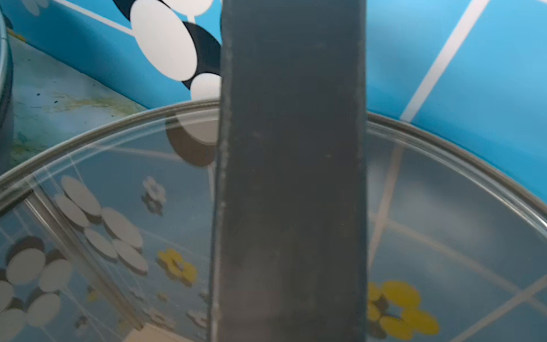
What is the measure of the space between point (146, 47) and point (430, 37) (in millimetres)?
198

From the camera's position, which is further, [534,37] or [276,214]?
[534,37]

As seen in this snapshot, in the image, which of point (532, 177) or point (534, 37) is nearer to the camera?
point (534, 37)

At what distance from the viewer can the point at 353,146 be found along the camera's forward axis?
0.079m

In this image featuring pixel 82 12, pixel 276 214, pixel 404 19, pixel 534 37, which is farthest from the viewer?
pixel 82 12

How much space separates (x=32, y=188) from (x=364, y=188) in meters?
0.150

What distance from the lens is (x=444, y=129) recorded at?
0.638 feet

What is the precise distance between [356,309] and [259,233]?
2.4cm

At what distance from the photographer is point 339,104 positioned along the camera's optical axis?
8.1 centimetres

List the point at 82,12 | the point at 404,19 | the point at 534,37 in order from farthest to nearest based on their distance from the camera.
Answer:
the point at 82,12, the point at 404,19, the point at 534,37

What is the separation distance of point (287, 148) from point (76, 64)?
12.92 inches

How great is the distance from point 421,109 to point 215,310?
0.159 meters

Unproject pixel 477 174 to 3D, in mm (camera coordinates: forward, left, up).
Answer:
(159, -85, -1)

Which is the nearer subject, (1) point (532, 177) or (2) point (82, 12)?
(1) point (532, 177)

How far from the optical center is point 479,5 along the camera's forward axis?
0.152 meters

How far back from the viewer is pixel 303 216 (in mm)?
76

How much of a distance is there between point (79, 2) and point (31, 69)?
0.316 feet

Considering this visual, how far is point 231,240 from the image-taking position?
7.5 centimetres

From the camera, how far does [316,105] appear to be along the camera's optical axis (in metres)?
0.080

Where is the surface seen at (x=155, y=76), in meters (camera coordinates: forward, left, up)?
(0.294, 0.092, 0.069)

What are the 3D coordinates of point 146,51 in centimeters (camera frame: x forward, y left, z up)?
(27.9, 9.5, 8.3)

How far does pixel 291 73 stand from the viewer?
0.080 metres

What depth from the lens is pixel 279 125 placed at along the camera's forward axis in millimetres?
79
